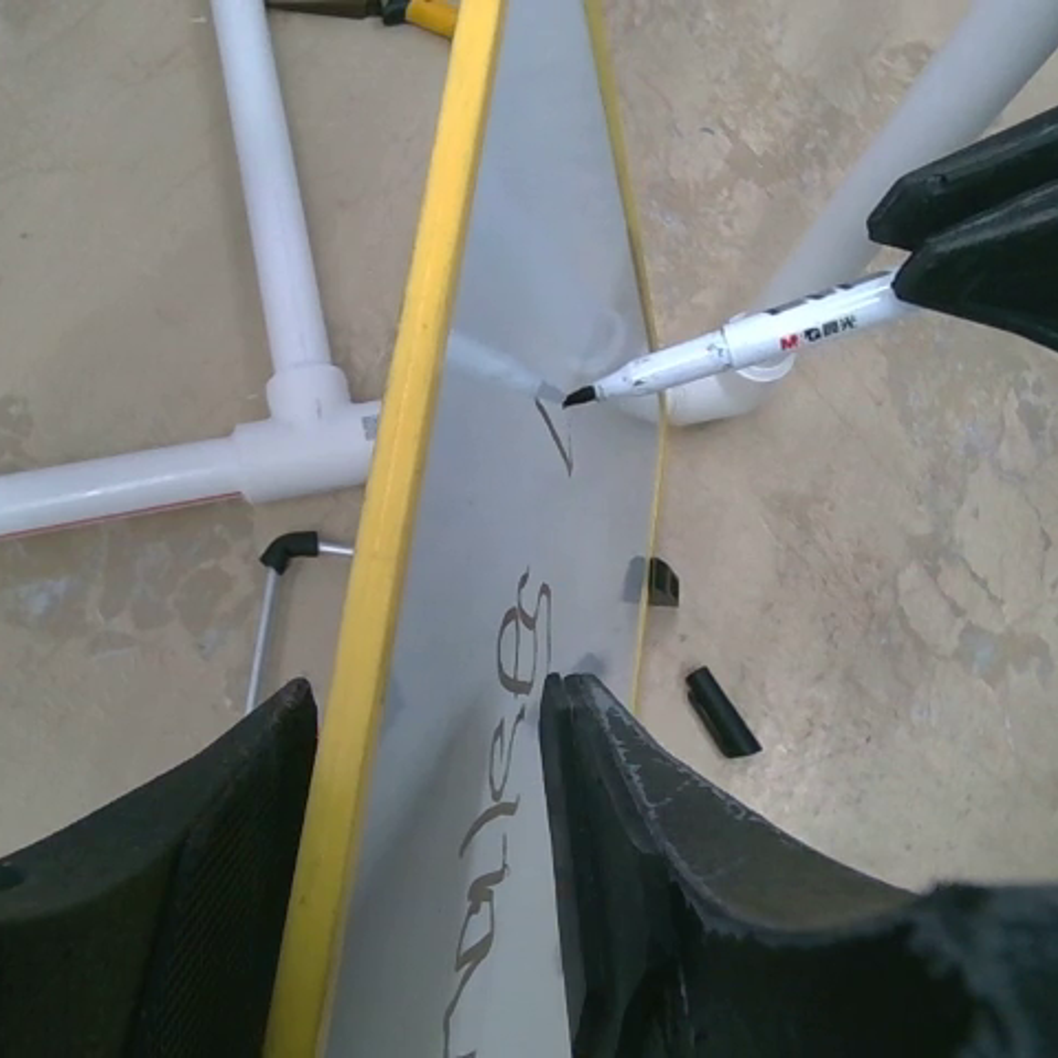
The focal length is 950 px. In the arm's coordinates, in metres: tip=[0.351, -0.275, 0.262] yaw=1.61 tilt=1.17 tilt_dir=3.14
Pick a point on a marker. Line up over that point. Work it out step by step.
Marker: pixel (765, 336)
Where the gripper would land: (446, 692)
Gap right in the image ≈ 0.066 m
Gap up in the image ≈ 0.077 m
Image right, in the arm's axes = (cos(yaw), sin(yaw)) = (cos(1.61), sin(1.61)) = (-0.039, 0.999)
Image up, in the arm's axes = (-sin(yaw), cos(yaw)) = (-0.999, -0.039)
Move = gap right · image right + gap up · image up = 0.066 · (-0.039, 0.999) + 0.077 · (-0.999, -0.039) = (-0.079, 0.063) m
Target = tip + move = (0.351, -0.275) + (-0.079, 0.063) = (0.272, -0.212) m
Distance to move = √((-0.079)² + 0.063²) = 0.101 m
Lined up to begin with (within 0.02 m)? 0.101 ≥ 0.02, so no
